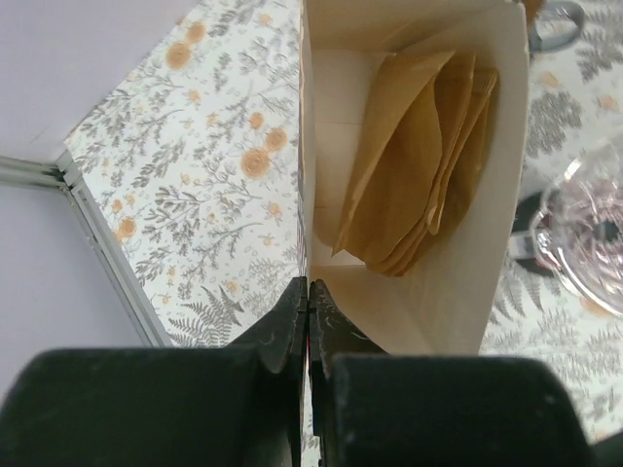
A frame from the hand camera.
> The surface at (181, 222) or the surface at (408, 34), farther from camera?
The surface at (181, 222)
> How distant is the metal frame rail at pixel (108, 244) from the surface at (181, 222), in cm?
14.6 centimetres
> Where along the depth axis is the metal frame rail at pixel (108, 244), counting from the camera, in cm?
57.9 centimetres
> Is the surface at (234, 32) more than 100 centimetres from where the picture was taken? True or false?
False
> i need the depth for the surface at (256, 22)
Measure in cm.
49.4 centimetres
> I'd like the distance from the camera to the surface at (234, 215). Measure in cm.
50.0 centimetres
